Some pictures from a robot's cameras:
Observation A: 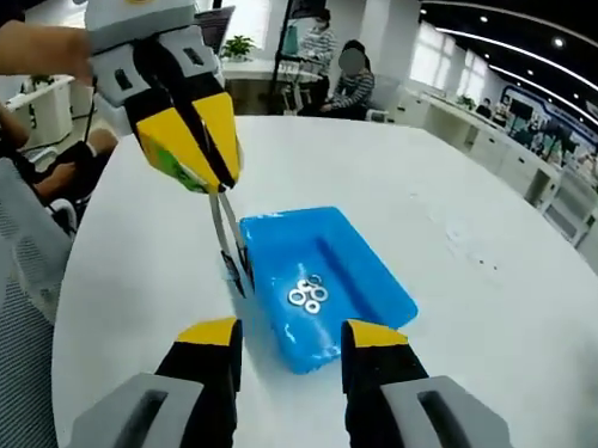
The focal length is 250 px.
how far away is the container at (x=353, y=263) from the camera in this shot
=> approx. 279 mm
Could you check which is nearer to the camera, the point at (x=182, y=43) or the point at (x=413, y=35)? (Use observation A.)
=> the point at (x=182, y=43)
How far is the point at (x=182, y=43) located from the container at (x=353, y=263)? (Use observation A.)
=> approx. 265 mm
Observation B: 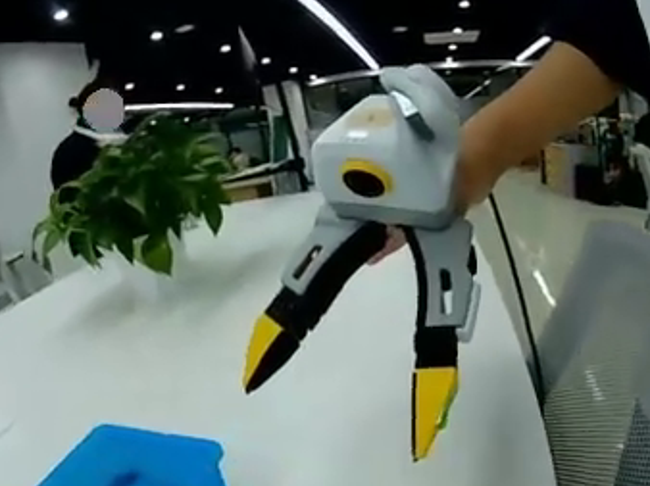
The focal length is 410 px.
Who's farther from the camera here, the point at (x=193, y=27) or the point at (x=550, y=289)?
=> the point at (x=193, y=27)
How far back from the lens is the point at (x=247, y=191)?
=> approx. 2991 mm
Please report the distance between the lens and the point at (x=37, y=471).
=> approx. 269 mm
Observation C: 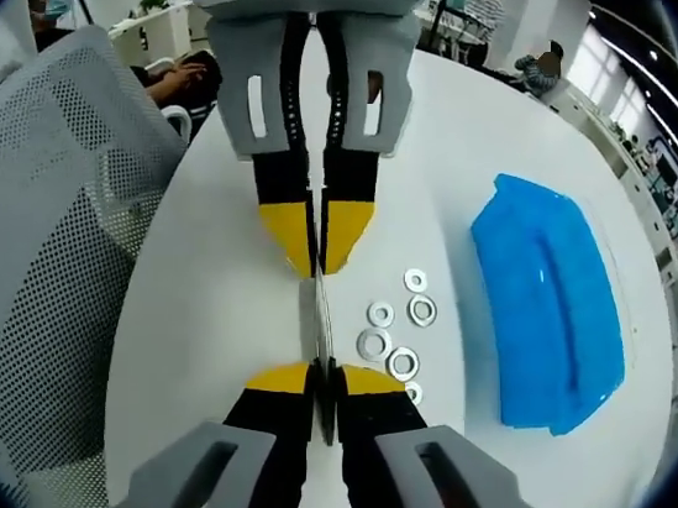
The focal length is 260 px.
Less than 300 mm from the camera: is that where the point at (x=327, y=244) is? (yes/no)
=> yes
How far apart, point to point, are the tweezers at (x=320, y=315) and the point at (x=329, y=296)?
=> approx. 15 mm
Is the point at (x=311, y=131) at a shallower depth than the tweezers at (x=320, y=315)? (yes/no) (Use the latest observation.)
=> no
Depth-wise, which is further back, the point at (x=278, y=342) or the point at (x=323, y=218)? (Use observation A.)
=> the point at (x=323, y=218)
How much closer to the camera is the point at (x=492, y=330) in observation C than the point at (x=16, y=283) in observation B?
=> 2157 mm
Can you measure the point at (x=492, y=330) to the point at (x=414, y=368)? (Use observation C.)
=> approx. 66 mm
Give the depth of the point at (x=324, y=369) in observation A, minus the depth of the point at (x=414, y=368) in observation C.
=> 69 mm
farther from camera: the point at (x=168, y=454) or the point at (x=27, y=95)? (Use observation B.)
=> the point at (x=27, y=95)
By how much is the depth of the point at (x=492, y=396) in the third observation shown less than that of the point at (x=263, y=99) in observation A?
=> 2414 mm
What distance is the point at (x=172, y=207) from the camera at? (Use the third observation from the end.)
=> approx. 336 mm
